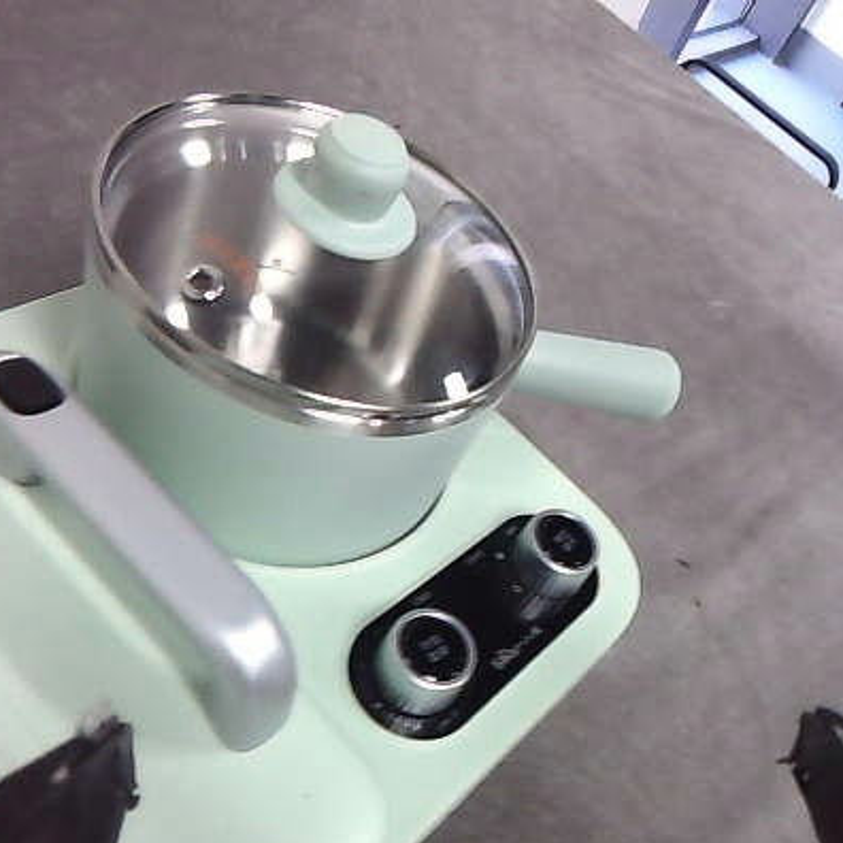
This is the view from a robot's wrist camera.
Query: How long is the lid, measured along its longest visible side?
Result: 6.1 inches
Query: Verify: width of the knob seen at (424,658) > 3 inches?
Result: No
Query: Before I pick it up, is the lid wider than 6 inches?
Result: No
Query: Report the point-to-point distance between the knob seen at (424,658) and the lid seen at (339,288).
Result: 5.1 inches
Query: Find the depth of the knob seen at (424,658).
Result: 13.3 inches
Query: Please report the distance between the lens and the lid.
Result: 12.6 inches
